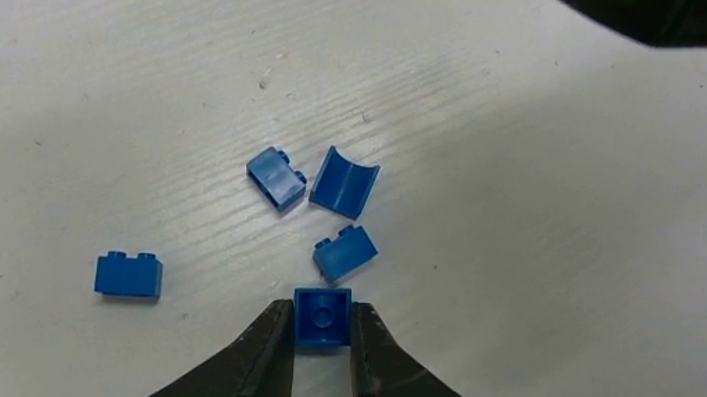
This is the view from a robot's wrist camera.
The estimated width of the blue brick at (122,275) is 1.0 cm.
